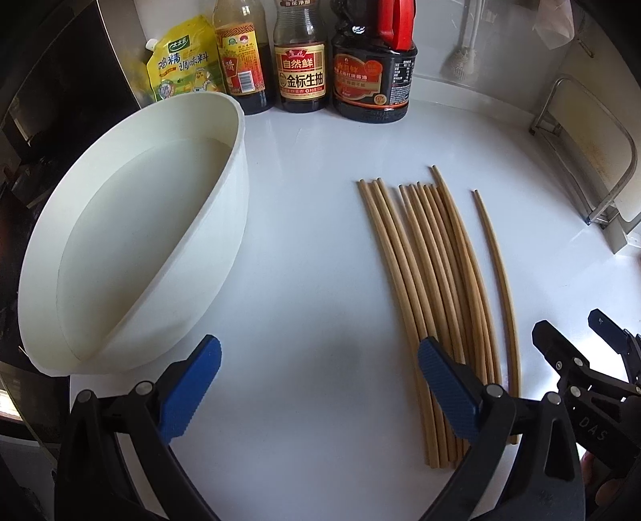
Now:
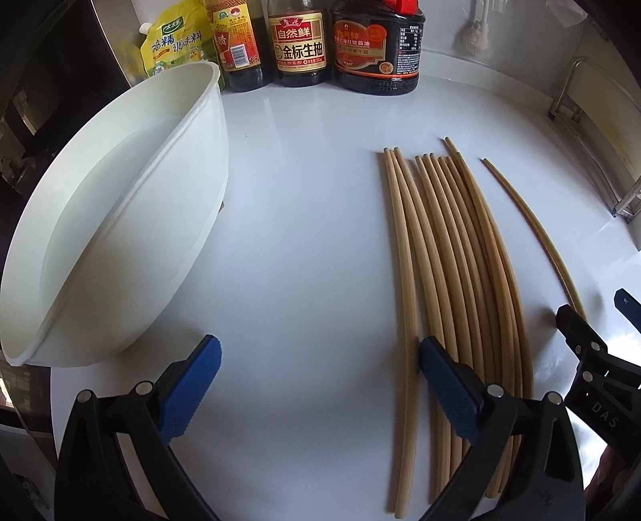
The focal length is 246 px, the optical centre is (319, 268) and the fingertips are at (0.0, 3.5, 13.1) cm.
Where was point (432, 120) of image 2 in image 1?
[419, 148]
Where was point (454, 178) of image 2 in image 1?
[437, 205]
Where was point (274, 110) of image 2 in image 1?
[276, 134]
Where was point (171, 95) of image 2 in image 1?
[185, 119]
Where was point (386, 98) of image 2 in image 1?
[378, 125]
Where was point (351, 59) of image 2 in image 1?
[349, 90]
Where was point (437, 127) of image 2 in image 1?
[425, 154]
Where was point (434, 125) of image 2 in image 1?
[422, 152]
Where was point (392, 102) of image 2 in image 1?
[383, 129]
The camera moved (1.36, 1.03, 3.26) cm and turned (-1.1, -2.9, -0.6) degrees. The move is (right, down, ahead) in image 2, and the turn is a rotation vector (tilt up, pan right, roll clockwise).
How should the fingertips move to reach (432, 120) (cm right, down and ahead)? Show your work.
In image 1: (419, 148)
Lens distortion: too large to triangulate
Estimated depth ≈ 19.2 cm
Right of the camera ≈ 11.1 cm
Down from the camera ≈ -14.6 cm
From the fingertips = (right, down, depth) − fingertips = (11.1, -14.6, 19.2) − (0.0, 3.5, 13.1) = (11.1, -18.1, 6.1) cm
Is that point where the fingertips would close? no
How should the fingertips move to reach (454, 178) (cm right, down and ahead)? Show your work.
In image 1: (437, 205)
Lens distortion: too large to triangulate
Estimated depth ≈ 15.5 cm
Right of the camera ≈ 10.1 cm
Down from the camera ≈ -6.7 cm
From the fingertips = (right, down, depth) − fingertips = (10.1, -6.7, 15.5) − (0.0, 3.5, 13.1) = (10.1, -10.2, 2.4) cm
Is that point where the fingertips would close? no
